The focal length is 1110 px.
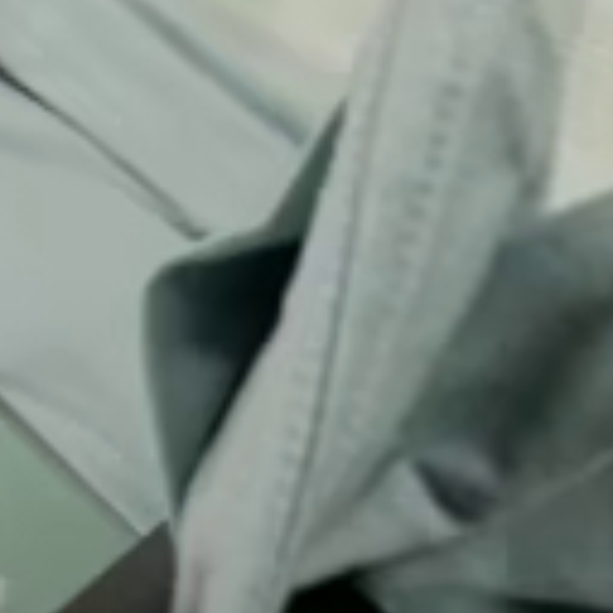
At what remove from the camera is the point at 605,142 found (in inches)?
13.72

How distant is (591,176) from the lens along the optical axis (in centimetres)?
35.0

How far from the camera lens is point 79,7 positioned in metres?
0.393

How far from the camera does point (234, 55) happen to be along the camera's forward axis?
37.6 centimetres

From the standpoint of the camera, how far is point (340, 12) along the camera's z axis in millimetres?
367

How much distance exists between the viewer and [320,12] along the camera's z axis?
1.213 feet

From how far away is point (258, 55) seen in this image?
0.373 m
